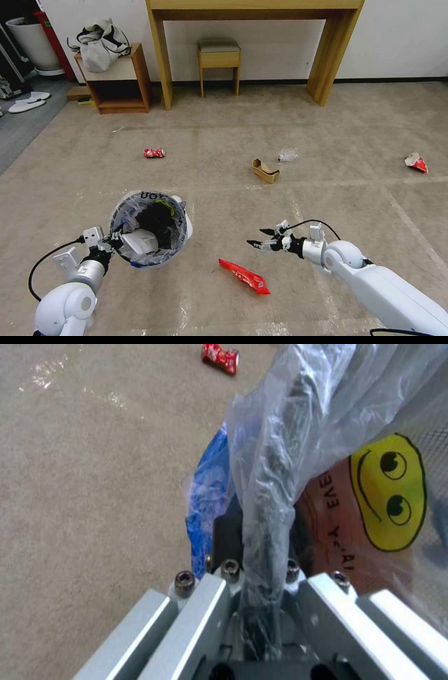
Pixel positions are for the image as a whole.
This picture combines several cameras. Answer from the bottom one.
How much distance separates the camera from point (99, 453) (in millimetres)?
470

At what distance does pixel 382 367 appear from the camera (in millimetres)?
110

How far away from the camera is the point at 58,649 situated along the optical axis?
30.9cm

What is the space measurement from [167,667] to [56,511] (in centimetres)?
42.9

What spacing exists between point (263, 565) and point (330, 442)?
0.064 meters

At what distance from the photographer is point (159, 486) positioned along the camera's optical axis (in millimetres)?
483

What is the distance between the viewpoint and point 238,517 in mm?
129

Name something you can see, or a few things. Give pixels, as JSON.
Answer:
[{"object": "bunched clear liner bag", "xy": [280, 461]}]

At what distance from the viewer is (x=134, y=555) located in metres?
0.400

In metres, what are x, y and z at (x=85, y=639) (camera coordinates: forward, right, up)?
(0.323, -0.198, -0.139)

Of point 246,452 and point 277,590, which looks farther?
point 246,452

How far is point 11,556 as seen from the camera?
1.112 ft

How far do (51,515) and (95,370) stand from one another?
33.3 cm

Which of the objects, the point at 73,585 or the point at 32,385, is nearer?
the point at 73,585

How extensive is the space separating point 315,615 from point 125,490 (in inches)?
17.21

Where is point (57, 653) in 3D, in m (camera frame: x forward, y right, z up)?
(0.307, -0.227, -0.146)

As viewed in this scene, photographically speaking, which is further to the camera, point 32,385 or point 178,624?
point 32,385

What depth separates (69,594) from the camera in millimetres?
341
